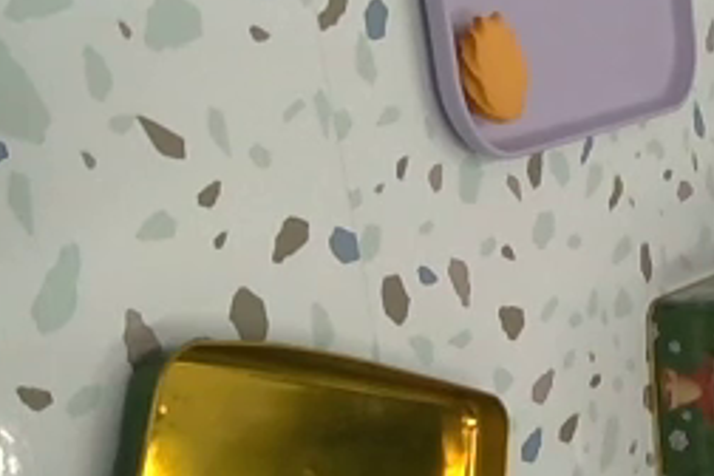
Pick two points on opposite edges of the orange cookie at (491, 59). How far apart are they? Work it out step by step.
True span ≈ 3.8 cm
Edge pixels: (483, 19), (503, 119)
Span in pixels = √((503 − 483)² + (119 − 19)²) = 102 px
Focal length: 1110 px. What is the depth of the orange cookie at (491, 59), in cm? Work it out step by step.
Depth = focal length × true span ÷ span in pixels = 1110 × 3.8 ÷ 102 = 41.4 cm
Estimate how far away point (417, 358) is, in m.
0.41
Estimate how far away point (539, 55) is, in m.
0.47
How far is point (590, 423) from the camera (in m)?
0.52
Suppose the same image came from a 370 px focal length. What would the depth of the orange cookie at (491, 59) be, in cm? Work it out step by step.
Depth = focal length × true span ÷ span in pixels = 370 × 3.8 ÷ 102 = 13.8 cm
